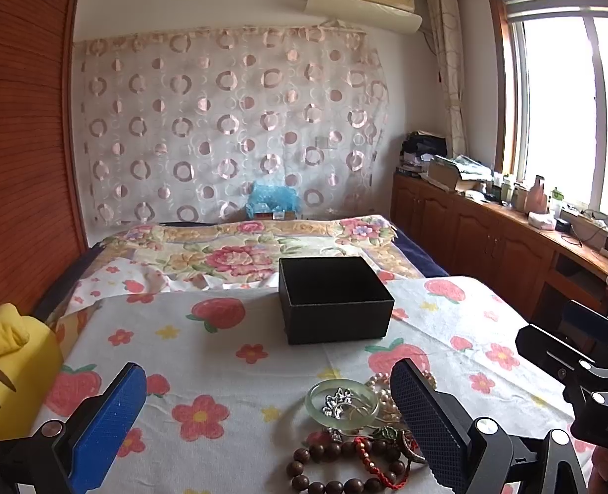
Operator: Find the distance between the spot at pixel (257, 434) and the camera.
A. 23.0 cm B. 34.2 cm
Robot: A.
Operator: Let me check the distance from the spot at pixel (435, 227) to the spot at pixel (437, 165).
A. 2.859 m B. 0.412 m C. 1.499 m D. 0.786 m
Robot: B.
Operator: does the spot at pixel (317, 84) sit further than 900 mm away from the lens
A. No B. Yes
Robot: B.
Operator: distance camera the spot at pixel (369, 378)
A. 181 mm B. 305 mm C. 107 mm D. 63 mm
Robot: B.
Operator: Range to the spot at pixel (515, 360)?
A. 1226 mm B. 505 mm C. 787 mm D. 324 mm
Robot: D.
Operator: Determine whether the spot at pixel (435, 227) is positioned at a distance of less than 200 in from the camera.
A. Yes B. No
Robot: A.
